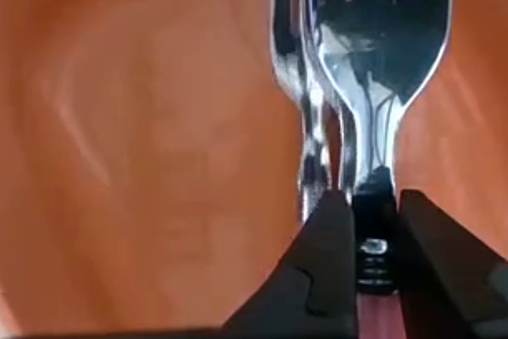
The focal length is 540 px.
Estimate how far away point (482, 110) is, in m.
0.170
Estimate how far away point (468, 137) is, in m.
0.171
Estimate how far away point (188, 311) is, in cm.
16.4
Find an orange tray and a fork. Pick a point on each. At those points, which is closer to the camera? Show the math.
Orange tray: at (29, 32), depth ~ 15.7 cm
Fork: at (376, 25), depth ~ 10.2 cm
Comparison: 10.2 < 15.7
Answer: fork
